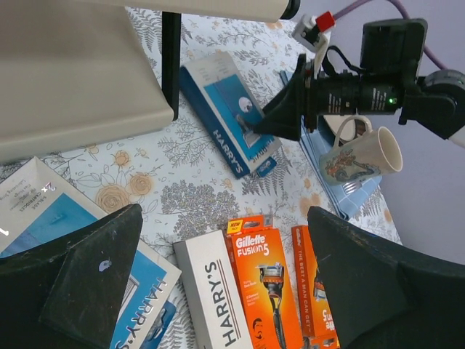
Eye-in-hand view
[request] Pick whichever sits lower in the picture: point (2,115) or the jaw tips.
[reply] The jaw tips.
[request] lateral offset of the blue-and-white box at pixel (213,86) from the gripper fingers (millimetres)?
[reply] 21mm to the left.
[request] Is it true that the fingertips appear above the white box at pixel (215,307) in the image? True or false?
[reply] True.
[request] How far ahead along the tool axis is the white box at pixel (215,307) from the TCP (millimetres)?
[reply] 13mm.
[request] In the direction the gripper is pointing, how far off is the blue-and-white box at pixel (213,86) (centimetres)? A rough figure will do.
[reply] 31cm.
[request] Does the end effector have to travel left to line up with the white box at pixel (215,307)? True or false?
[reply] True.
